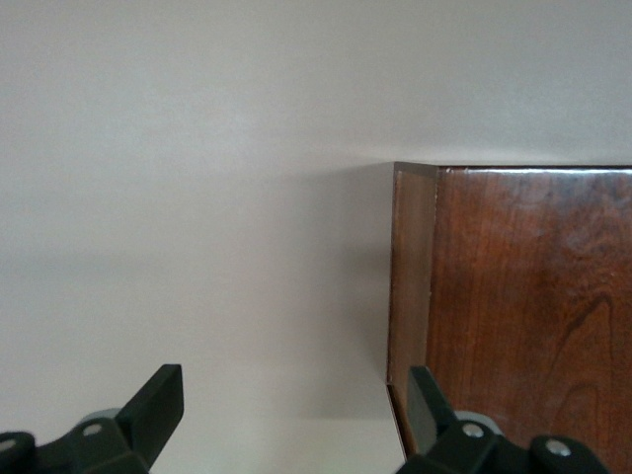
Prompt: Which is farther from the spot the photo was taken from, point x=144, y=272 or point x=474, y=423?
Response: point x=144, y=272

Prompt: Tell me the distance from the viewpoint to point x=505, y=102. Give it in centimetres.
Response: 51.1

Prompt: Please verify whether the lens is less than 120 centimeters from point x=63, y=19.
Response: Yep

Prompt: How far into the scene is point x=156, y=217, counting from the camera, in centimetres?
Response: 55.5

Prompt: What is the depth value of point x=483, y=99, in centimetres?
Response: 51.1

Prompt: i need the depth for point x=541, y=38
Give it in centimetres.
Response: 49.4

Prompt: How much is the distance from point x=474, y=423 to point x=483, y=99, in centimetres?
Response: 49.8

